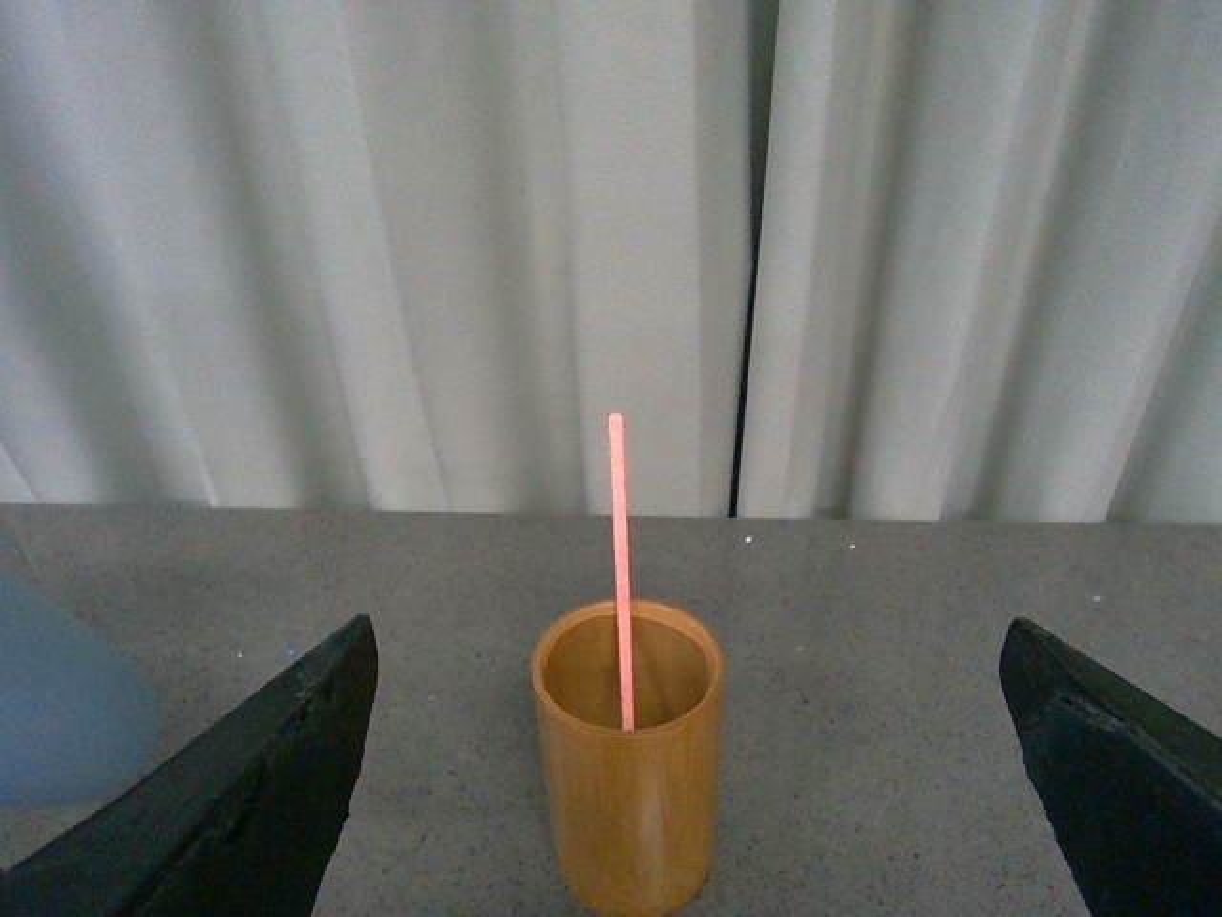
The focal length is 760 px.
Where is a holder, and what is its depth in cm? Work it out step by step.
Position in the image: (627, 784)
Edges: (543, 758), (718, 758)
Apparent size = 718 − 543 = 175 px
Physical size ≈ 7.4 cm
Depth = focal length × physical size ÷ apparent size = 760 × 7.4 ÷ 175 = 32.1 cm
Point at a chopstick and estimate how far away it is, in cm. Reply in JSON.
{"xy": [619, 572], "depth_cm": 34.8}
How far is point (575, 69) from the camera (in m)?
0.467
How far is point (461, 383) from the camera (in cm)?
59.4
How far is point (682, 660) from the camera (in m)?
0.347
